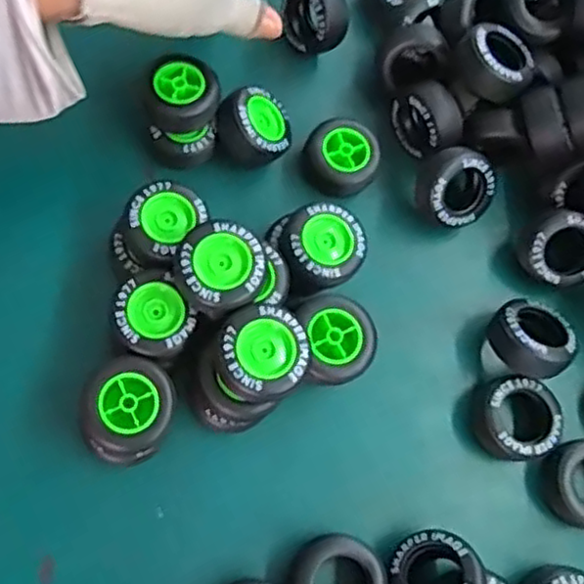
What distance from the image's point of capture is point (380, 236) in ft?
1.528

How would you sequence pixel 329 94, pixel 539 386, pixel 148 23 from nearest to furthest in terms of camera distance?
1. pixel 148 23
2. pixel 539 386
3. pixel 329 94

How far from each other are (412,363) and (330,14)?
232 mm

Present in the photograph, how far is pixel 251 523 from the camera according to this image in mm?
392

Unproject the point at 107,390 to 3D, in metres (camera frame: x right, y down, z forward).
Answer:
(-0.095, 0.051, 0.354)

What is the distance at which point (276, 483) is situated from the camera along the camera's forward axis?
1.317 feet

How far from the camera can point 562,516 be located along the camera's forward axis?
0.435 meters

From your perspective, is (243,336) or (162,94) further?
(162,94)

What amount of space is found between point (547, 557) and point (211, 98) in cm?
33.2

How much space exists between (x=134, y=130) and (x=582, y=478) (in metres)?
0.337

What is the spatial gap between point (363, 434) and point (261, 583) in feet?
0.327

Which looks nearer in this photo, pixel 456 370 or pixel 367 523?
pixel 367 523

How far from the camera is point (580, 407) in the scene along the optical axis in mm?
468

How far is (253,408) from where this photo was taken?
1.221ft

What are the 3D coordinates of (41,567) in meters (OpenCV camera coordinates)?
(-0.135, 0.148, 0.369)

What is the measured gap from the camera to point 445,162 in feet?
1.449

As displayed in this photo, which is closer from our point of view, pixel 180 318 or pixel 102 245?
pixel 180 318

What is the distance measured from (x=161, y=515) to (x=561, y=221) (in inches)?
11.72

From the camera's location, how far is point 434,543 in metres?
0.389

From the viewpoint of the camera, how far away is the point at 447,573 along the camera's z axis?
0.407 m

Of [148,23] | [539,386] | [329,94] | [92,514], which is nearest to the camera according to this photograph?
[148,23]

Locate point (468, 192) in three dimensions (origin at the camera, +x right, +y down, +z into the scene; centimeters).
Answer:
(11.3, -6.5, 46.5)

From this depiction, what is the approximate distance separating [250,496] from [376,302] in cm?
14.3
